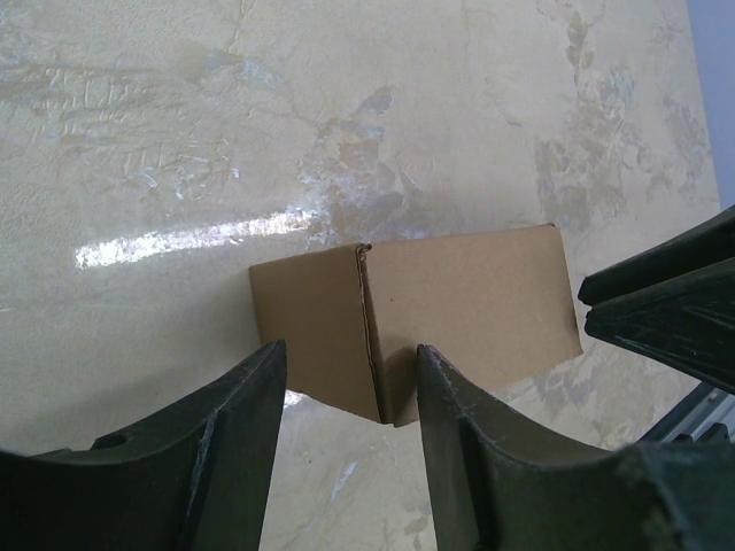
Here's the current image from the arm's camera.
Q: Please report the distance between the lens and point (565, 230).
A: 15.1 inches.
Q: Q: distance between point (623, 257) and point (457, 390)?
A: 16.0 inches.
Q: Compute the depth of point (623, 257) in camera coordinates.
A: 17.2 inches.
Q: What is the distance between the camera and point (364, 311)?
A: 5.7 inches.
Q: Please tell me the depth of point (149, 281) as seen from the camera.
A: 7.9 inches.
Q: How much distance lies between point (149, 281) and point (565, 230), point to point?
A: 12.8 inches.
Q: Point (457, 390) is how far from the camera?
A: 4.0 inches.
